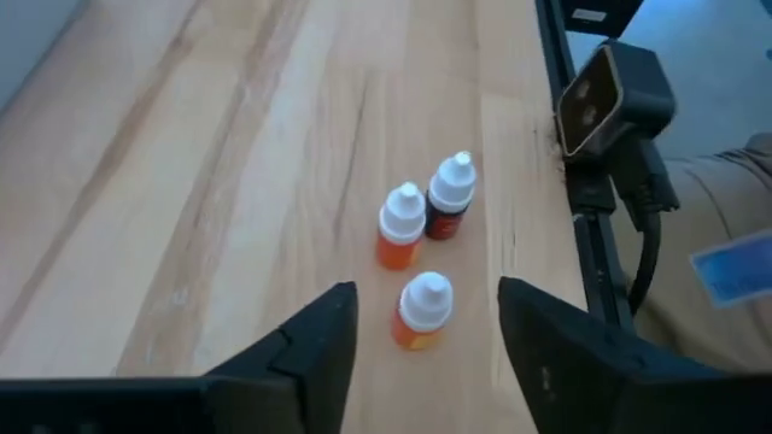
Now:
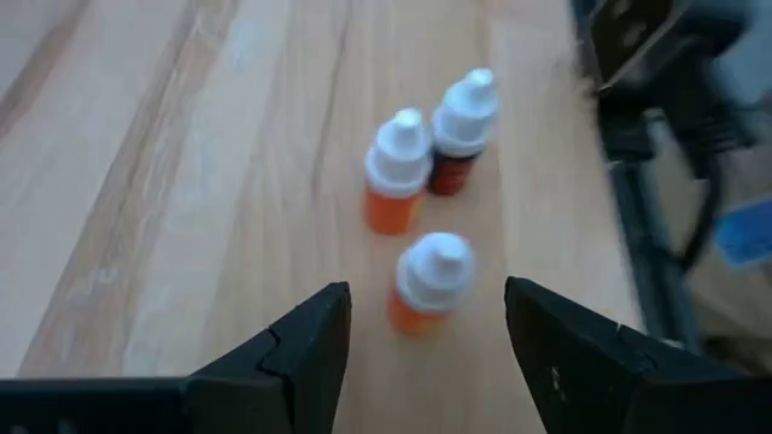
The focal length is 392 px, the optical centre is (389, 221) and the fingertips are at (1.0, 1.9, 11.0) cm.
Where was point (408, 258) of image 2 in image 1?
[408, 288]
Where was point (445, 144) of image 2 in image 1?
[439, 203]
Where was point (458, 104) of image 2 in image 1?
[448, 176]
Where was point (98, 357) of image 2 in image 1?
[173, 359]
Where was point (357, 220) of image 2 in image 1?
[370, 257]
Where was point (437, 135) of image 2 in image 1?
[432, 198]
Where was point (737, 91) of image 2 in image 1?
[665, 166]
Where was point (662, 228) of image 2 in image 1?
[619, 269]
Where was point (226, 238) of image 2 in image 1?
[269, 271]
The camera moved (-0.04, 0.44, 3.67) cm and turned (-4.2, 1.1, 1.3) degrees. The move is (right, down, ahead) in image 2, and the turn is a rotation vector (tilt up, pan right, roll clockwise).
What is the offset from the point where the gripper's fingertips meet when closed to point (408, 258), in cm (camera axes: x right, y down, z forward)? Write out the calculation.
Same point in image 1: (408, 288)
Lens distortion: small
Without the rotation = (408, 288) rotated by (4.2, -1.1, -1.3) degrees = (401, 258)
Parallax in x = 401 − 408 = -7 px, too small to triangulate
Depth by eye ≈ 8.9 cm
Right of the camera = (x − centre x) × depth / focal length = (408 − 389) × 8.9 / 392 = 0.4 cm
Down from the camera = (y − centre y) × depth / focal length = (258 − 221) × 8.9 / 392 = 0.8 cm
Offset = (right, down, depth) − fingertips = (0.4, 0.8, 8.9) − (1.0, 1.9, 11.0) = (-0.6, -1.1, -2.1) cm
Is that point where the fingertips would close? maybe
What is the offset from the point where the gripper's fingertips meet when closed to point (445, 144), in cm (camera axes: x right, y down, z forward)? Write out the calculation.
Same point in image 1: (439, 203)
Lens distortion: small
Without the rotation = (439, 203) rotated by (4.2, -1.1, -1.3) degrees = (431, 173)
Parallax in y = 173 − 144 = 29 px
Pixels from centre = 173 − 221 = -48 px
Depth = (focal length × move down − pixels from centre × move ahead) / parallax = (392 × 0.44 − (-48) × 3.67) / 29 = (172.48 − (-176.16)) / 29 = 348.64 / 29 = 12.0 cm
Right of the camera = (x − centre x) × depth / focal length = (445 − 389) × 12.0 / 392 = 1.7 cm
Down from the camera = (y − centre y) × depth / focal length = (144 − 221) × 12.0 / 392 = -2.4 cm
Offset = (right, down, depth) − fingertips = (1.7, -2.4, 12.0) − (1.0, 1.9, 11.0) = (0.7, -4.3, 1.0) cm
Is that point where the fingertips would close? no
